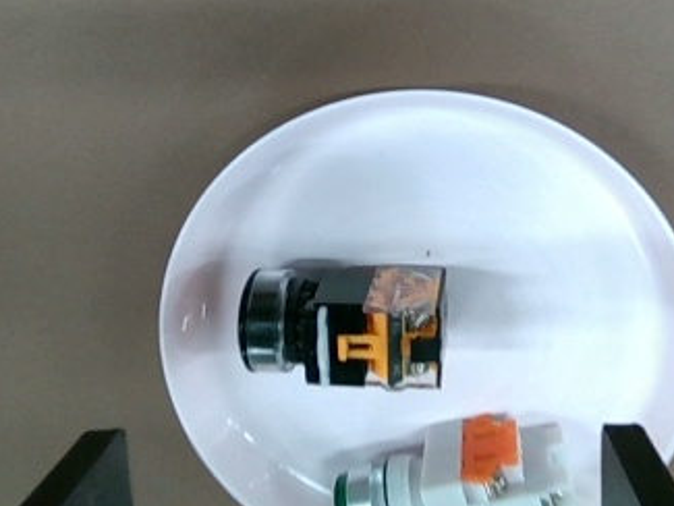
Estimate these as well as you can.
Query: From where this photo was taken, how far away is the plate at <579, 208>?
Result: 10.6 in.
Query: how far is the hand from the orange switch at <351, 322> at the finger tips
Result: 3.5 in.
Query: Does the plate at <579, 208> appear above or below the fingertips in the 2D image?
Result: Above.
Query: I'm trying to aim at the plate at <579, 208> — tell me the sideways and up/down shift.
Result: Right 2.6 in, up 1.1 in.
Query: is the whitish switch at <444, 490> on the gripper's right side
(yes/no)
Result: Yes.
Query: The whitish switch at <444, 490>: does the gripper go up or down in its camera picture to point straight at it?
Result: Down.
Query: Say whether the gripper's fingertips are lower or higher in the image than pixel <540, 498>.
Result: Higher.
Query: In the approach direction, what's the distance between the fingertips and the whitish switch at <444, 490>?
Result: 3.8 in.
